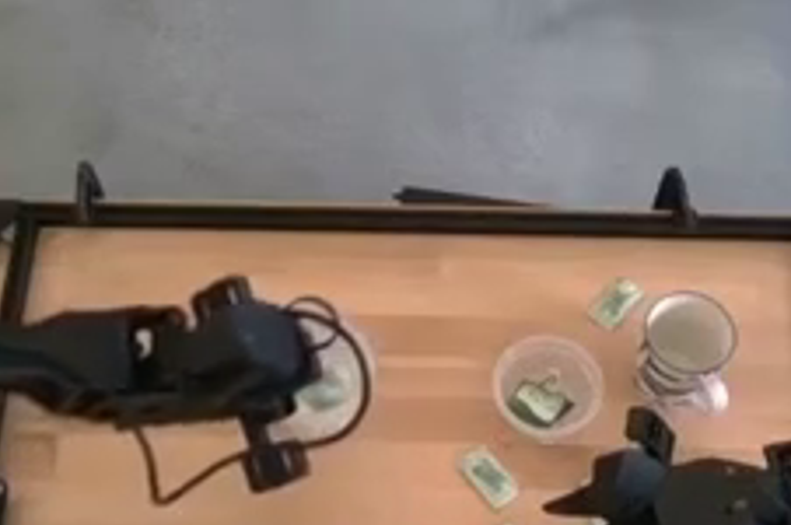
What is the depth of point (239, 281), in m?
0.938
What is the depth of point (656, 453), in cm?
87.8
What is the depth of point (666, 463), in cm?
89.0
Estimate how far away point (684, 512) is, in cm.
73.9
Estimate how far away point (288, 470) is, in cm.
91.5
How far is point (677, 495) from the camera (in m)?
0.745
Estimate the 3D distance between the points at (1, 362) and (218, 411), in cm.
18.7
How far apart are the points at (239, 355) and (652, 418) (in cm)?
32.7
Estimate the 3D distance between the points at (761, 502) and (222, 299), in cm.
46.6
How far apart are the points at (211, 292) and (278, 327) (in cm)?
13.7
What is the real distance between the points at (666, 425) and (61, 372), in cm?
46.4
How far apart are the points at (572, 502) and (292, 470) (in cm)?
23.0
